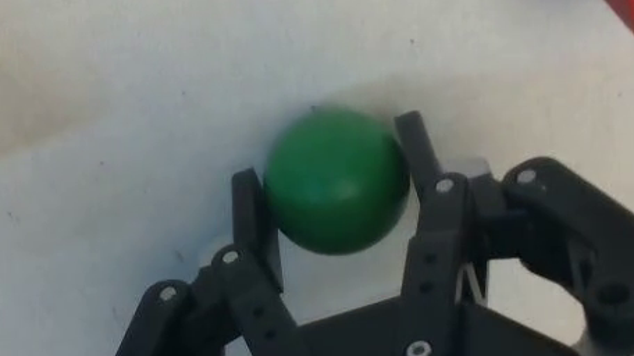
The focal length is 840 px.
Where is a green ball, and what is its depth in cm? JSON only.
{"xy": [337, 180], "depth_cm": 23.0}
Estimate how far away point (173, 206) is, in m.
0.28
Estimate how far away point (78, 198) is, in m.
0.28
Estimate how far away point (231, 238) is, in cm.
28.3
